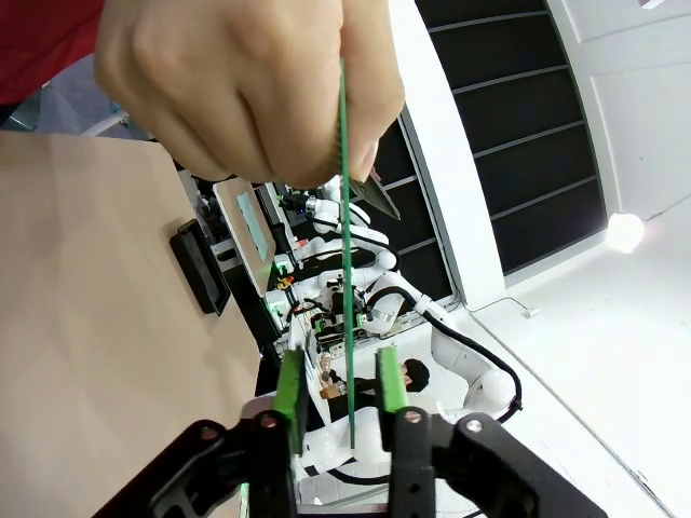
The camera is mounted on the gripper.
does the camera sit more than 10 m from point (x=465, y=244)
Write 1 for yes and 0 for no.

0

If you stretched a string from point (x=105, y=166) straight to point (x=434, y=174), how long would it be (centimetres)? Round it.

Approximately 445 cm.

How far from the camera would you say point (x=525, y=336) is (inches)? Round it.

Approximately 163 in.

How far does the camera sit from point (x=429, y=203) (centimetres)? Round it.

Approximately 488 cm.

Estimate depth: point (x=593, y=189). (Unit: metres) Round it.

Approximately 5.13 m.

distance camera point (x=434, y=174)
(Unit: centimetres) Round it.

Approximately 460 cm.

